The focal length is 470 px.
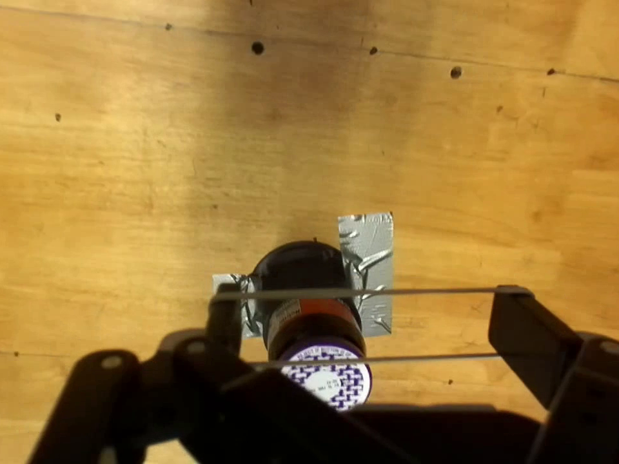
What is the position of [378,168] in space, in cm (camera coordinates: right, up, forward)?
(5.9, 5.5, 41.1)

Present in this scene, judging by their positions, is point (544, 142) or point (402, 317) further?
point (402, 317)

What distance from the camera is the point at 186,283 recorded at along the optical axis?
16.87 inches

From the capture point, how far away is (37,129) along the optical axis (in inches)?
14.72

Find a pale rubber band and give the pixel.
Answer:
[431, 290]

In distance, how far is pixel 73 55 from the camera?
359 mm

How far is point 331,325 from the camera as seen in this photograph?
324 millimetres

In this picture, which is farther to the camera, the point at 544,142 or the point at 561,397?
the point at 544,142

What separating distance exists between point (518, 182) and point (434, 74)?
12.3 cm

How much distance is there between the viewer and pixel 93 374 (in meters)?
0.100

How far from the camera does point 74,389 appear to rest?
3.73 inches

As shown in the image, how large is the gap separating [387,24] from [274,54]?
0.091 m

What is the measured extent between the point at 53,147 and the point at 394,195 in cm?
29.1

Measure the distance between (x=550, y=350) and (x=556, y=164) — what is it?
34.1 centimetres

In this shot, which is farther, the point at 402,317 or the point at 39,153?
the point at 402,317

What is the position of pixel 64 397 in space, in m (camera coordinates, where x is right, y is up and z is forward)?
(-0.050, -0.034, 0.093)

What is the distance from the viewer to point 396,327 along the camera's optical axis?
1.531 ft

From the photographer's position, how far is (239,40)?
36.8 centimetres
